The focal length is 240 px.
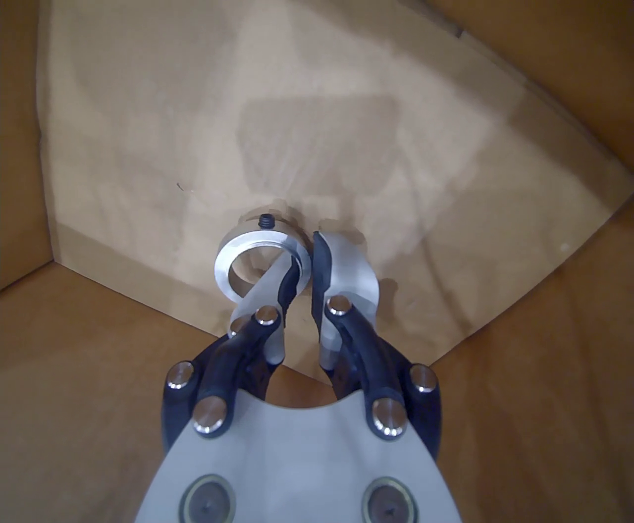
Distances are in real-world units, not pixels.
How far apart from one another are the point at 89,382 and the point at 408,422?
172 mm

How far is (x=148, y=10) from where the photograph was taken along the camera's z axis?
85mm

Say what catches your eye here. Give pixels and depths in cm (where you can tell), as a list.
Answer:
- metal ring (222, 268)
- small black set screw (266, 220): 11.3 cm

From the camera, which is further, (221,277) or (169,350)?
(169,350)

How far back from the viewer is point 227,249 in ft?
0.375

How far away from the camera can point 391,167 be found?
10.3 centimetres

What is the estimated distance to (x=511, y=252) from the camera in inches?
4.49

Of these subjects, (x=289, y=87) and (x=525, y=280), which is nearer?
(x=289, y=87)

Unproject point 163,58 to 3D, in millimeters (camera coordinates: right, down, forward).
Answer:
(-61, -84, 94)

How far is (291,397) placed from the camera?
17.7 centimetres

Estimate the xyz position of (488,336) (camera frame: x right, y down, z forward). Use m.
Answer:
(0.111, 0.049, 0.137)

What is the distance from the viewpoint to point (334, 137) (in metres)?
0.101

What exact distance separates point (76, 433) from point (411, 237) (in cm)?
19.9

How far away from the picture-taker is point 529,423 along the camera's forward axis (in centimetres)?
9.7

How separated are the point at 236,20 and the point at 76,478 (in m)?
0.214

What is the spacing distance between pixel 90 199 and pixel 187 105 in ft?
0.301

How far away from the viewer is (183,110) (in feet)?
0.342

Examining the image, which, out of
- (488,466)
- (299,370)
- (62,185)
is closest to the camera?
(488,466)
